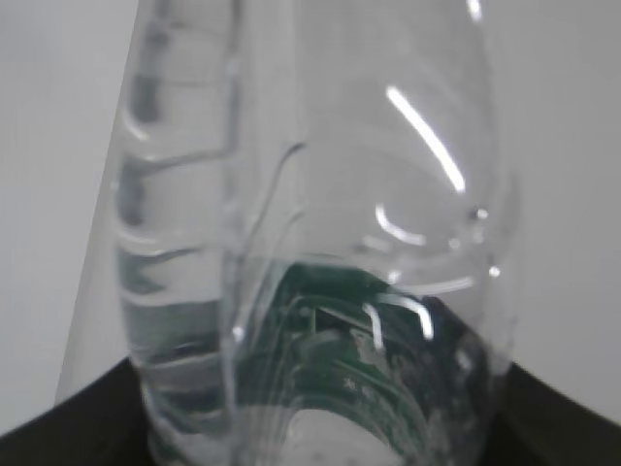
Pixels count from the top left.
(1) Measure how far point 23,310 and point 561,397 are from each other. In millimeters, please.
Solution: 398
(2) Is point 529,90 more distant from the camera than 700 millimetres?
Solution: no
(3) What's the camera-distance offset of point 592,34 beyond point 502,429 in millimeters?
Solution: 261
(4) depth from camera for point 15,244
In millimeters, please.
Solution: 357
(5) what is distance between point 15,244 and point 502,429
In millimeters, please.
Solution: 381
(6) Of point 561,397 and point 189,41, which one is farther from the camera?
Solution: point 189,41
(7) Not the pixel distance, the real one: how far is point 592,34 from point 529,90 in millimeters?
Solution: 55
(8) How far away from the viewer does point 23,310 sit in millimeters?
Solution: 371
